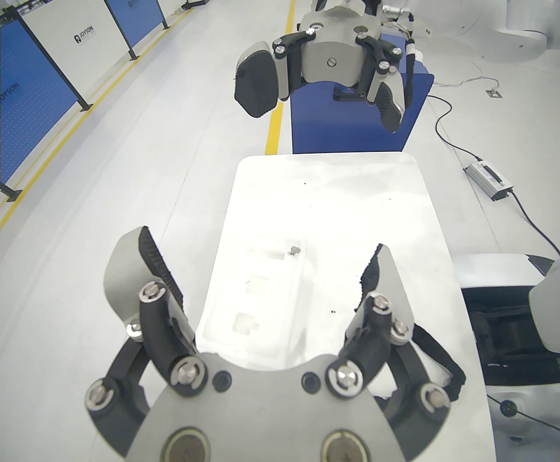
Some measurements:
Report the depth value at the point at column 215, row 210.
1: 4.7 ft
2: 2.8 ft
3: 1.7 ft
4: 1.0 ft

1: 4.7 ft

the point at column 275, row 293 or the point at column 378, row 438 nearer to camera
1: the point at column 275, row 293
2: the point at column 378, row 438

2: the point at column 378, row 438

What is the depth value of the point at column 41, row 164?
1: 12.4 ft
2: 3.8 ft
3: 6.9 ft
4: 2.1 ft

3: 6.9 ft

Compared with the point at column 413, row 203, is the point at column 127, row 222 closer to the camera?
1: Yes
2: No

2: No

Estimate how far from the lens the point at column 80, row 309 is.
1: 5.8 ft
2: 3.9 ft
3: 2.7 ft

2: 3.9 ft

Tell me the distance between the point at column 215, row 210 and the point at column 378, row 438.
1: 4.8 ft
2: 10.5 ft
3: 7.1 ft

1: 4.8 ft

